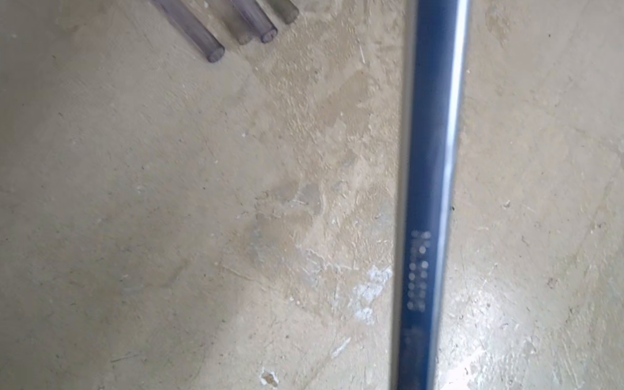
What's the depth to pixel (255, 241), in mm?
Around 203 mm
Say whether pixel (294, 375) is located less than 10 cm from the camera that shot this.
No
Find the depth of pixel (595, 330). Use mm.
Around 198 mm
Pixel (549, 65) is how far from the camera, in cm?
Around 22.3 cm
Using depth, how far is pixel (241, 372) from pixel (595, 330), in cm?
Around 20.0 cm
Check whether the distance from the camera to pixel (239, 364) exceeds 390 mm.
No
